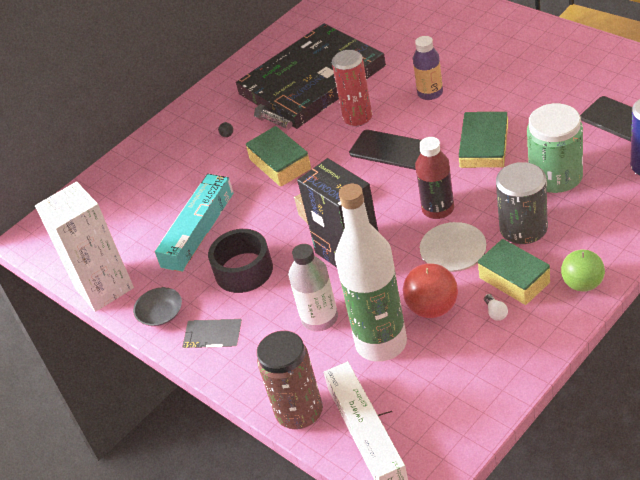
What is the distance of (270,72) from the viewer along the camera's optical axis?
207.1 cm

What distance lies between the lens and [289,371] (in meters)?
1.45

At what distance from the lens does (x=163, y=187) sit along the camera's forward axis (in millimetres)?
1940

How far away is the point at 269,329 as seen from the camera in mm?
1670

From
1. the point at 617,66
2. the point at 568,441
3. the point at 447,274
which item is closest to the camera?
the point at 447,274

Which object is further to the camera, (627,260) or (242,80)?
(242,80)

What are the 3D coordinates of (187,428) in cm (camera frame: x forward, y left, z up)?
(238.4, 28.5, -40.5)

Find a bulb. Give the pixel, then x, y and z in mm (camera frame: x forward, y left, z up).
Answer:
[495, 308], at (1591, -252, -98)

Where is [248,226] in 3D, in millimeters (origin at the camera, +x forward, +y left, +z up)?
(1835, 118, 22)

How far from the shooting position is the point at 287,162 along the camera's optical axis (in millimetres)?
1871

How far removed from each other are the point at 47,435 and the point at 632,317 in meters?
1.30

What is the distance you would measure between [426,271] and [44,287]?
0.65 metres

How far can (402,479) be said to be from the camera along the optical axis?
143.4 cm

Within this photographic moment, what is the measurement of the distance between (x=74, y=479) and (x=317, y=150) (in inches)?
36.56

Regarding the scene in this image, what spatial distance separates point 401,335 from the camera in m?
1.58

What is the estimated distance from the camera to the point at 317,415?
5.016ft

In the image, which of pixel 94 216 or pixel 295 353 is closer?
pixel 295 353

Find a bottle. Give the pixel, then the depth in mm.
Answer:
(369, 282), 1473 mm

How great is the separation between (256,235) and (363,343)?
283mm
